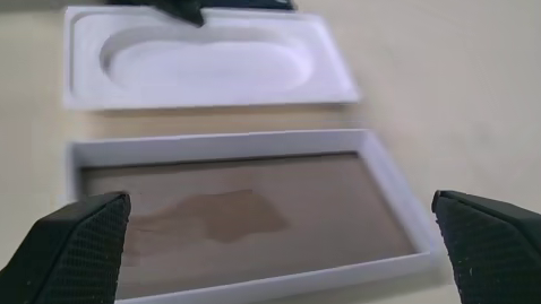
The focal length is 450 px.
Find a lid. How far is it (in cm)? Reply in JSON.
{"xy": [131, 57], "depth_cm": 30.1}
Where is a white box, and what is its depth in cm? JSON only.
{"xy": [152, 150], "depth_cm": 24.3}
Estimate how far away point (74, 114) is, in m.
0.254
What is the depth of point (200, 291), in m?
0.188
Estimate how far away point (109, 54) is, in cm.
29.4
